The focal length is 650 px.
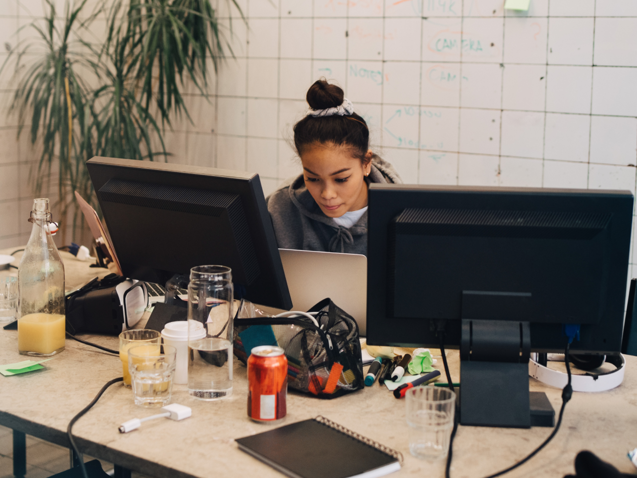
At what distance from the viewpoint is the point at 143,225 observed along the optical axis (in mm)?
1496

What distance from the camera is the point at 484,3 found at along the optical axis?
2.63 m

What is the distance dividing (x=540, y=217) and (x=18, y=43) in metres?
2.99

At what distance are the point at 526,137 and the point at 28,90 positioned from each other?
2.40 m

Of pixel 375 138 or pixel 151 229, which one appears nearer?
pixel 151 229

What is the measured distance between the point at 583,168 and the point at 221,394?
190 centimetres

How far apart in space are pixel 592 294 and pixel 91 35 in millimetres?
3182

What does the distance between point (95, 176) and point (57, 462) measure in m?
1.32

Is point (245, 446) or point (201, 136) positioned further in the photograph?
point (201, 136)

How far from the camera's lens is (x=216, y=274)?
1264 mm

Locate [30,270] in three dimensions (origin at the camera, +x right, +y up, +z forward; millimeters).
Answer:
(-650, -70, 1460)

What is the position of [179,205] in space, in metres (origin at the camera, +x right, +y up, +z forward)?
(-0.30, 0.07, 1.40)

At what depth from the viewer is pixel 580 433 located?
116 centimetres

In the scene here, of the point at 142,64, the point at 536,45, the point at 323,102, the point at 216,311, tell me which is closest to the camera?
the point at 216,311

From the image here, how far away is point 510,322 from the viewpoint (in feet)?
3.96

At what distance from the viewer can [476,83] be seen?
2.70 m

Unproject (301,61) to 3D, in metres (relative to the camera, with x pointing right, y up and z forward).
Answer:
(-0.08, 0.83, 3.06)

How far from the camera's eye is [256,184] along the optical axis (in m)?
1.29

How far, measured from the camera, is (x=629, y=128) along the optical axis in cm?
249

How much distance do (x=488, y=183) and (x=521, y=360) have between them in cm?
165

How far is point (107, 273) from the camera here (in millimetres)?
2067

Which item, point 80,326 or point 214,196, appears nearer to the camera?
point 214,196

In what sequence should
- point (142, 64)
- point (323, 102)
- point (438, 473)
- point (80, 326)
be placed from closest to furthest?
point (438, 473) < point (80, 326) < point (323, 102) < point (142, 64)
